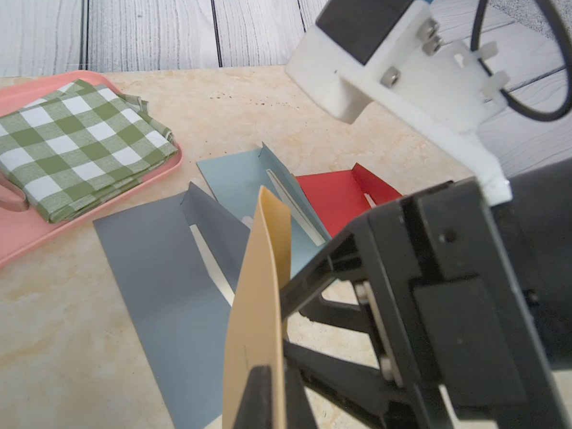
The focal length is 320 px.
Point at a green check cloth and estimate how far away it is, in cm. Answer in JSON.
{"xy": [75, 148], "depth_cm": 37.0}
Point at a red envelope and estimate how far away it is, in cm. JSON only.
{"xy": [335, 190], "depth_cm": 47.6}
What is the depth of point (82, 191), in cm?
33.7
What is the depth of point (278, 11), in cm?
62.0
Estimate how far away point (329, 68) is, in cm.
11.2
